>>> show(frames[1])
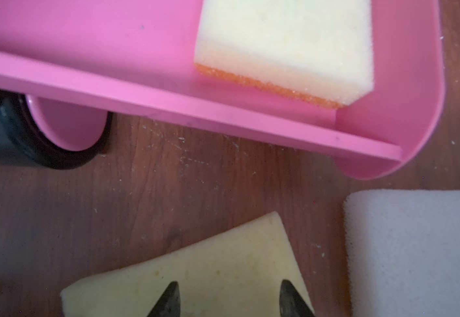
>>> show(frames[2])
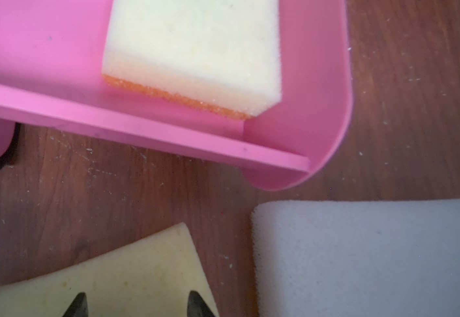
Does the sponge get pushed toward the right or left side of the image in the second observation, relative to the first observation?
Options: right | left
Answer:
left
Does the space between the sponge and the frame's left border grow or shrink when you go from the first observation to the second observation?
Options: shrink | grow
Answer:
shrink
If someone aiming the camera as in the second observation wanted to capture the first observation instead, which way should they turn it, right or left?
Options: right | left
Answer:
left
